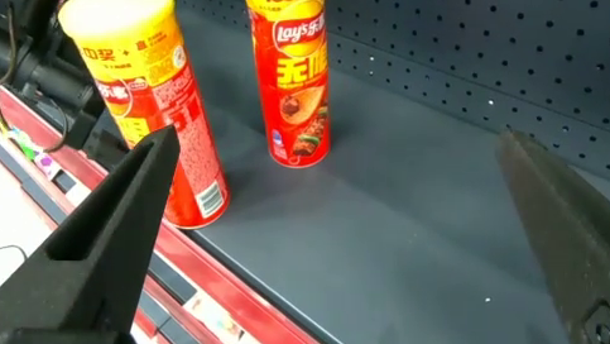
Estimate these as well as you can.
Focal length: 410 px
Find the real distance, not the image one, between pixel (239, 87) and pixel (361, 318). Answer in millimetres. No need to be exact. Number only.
341

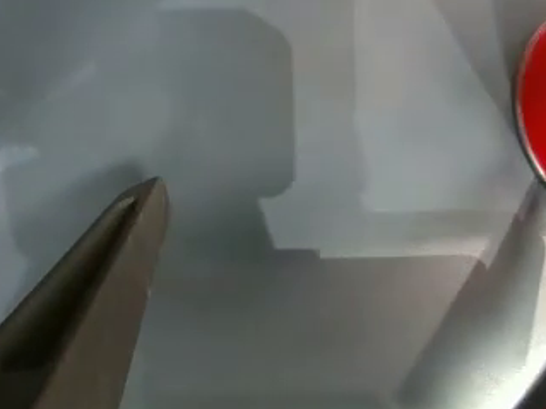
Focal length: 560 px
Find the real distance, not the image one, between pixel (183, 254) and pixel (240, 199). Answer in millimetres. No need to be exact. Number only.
20

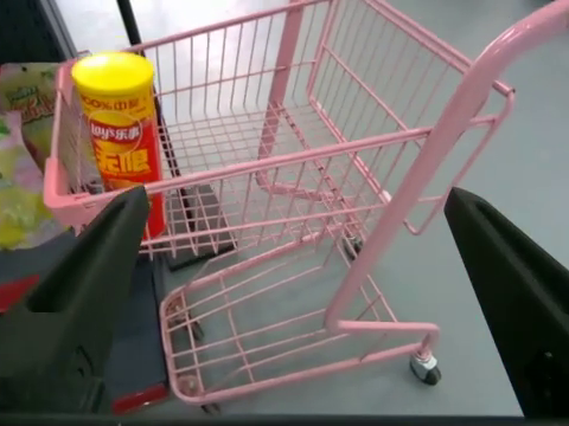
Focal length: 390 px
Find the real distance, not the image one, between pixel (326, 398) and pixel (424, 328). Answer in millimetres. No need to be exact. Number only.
334

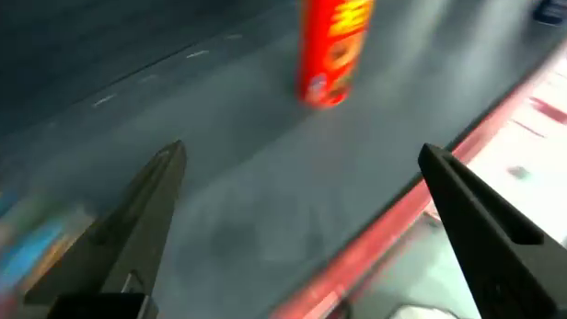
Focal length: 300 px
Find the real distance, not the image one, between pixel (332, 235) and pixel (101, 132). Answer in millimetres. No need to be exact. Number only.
304

